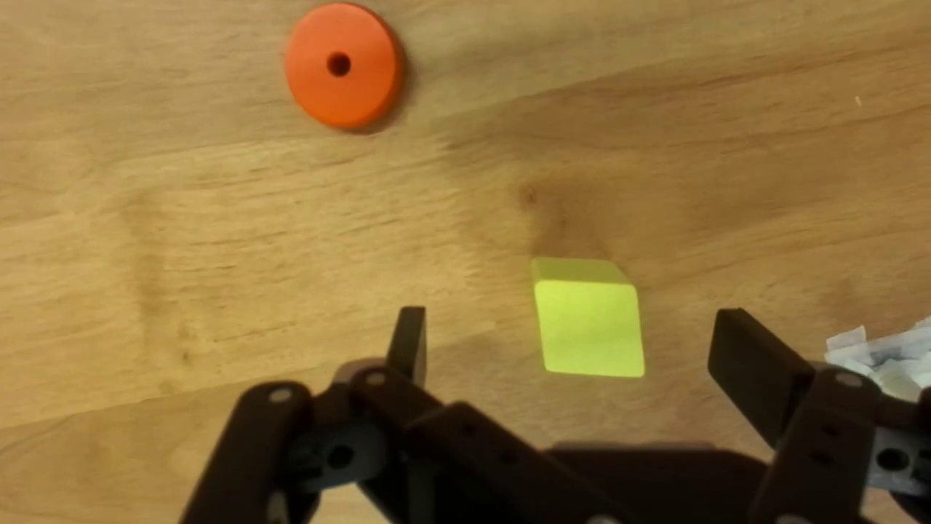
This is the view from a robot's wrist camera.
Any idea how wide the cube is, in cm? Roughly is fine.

3 cm

